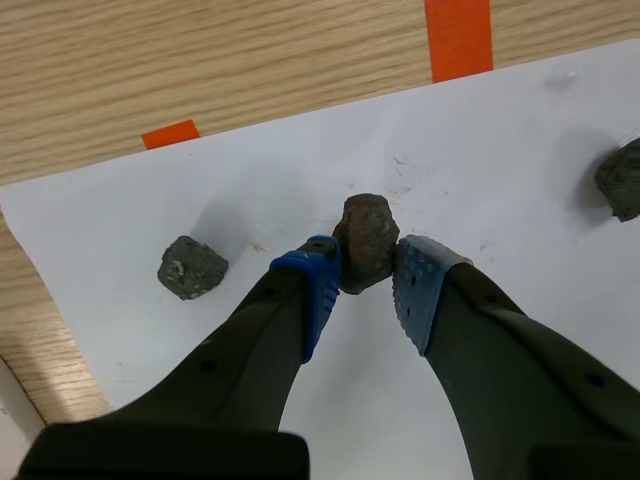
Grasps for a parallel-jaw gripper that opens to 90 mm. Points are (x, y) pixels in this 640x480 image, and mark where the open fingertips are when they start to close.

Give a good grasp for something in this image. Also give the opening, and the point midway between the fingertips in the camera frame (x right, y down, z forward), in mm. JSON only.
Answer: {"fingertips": [[161, 296], [231, 229]], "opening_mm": 41, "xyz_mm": [-49, 6, 149]}

